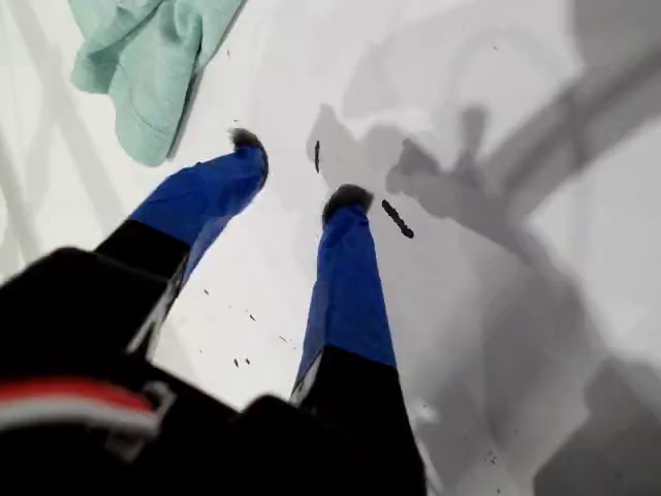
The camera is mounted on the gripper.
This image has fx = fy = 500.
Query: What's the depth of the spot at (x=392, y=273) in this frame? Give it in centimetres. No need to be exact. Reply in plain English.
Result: The depth of the spot at (x=392, y=273) is 19 centimetres.
